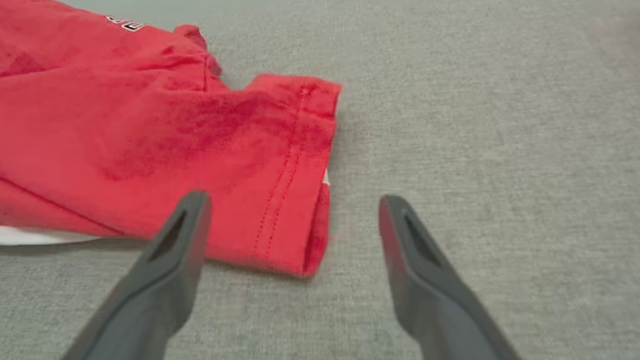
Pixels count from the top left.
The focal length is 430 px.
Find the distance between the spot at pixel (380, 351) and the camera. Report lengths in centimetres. 14.1
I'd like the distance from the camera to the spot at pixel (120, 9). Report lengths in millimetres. 681
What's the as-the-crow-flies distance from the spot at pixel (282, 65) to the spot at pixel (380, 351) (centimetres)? 18.6
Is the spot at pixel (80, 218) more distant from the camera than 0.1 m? Yep
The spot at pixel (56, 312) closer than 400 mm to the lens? Yep
